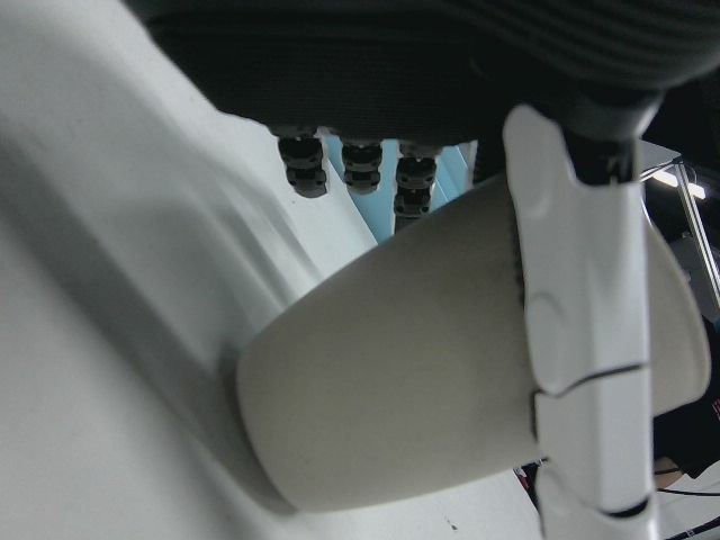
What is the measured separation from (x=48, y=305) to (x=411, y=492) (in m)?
0.088

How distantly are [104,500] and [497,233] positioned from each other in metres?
0.090

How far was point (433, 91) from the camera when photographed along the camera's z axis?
0.083 m

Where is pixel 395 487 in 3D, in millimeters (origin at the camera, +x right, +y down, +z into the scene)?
(8, 51, 120)

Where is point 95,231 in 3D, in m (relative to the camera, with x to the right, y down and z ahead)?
(-0.066, -0.009, 0.129)

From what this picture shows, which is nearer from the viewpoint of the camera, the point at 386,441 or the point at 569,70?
the point at 569,70

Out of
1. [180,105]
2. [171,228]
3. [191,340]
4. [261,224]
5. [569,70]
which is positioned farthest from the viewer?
[261,224]

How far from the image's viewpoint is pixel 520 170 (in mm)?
80

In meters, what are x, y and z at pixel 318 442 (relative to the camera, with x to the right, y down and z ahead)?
(-0.010, 0.040, 0.119)

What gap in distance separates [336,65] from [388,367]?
0.200 ft

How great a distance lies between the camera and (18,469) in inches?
3.26

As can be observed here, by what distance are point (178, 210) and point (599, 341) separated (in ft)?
0.464

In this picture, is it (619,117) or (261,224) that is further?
(261,224)

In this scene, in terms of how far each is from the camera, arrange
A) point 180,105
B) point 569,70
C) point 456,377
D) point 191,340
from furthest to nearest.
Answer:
1. point 180,105
2. point 191,340
3. point 456,377
4. point 569,70

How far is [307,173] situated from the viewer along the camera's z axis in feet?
0.578

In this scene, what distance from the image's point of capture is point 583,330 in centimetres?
7.9

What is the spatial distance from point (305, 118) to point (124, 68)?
0.451ft

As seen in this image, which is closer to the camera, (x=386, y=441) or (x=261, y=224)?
(x=386, y=441)

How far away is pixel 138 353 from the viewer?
122 millimetres

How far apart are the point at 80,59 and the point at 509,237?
14.6 cm

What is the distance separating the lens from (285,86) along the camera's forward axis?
3.25 inches

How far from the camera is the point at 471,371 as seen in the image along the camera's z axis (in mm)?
105

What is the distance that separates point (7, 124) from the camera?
119 millimetres
